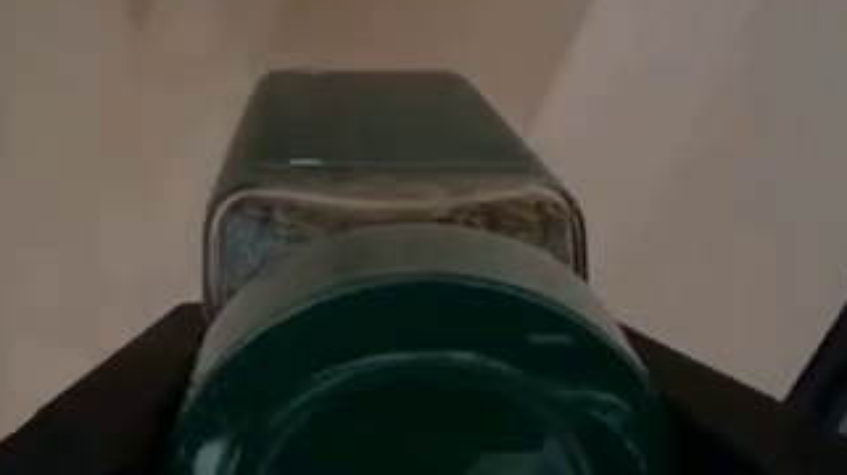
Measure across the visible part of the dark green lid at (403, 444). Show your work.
True size ~ 4.2 cm
Endpoints: (178, 444), (666, 444)
Size in pixels = 666 - 178 = 488 px
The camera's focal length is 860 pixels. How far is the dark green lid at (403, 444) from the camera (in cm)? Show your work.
Depth = focal length * true size / size in pixels = 860 * 4.2 / 488 = 7.4 cm
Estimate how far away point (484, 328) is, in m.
0.072
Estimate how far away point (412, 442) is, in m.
0.074
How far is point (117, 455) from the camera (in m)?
0.067
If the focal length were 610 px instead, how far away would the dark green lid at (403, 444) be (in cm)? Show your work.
Depth = focal length * true size / size in pixels = 610 * 4.2 / 488 = 5.2 cm
